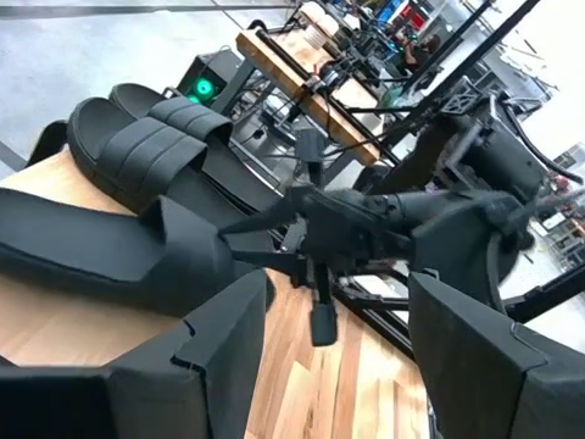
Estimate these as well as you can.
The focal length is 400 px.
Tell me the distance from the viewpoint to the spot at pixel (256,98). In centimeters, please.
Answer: 281.3 cm
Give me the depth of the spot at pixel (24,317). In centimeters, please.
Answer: 27.4 cm
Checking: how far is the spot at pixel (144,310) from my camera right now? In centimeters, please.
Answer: 33.7 cm
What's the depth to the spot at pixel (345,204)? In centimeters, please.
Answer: 32.5 cm
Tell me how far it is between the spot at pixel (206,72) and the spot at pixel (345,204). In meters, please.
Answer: 2.017 m
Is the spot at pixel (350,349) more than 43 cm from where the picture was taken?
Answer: yes
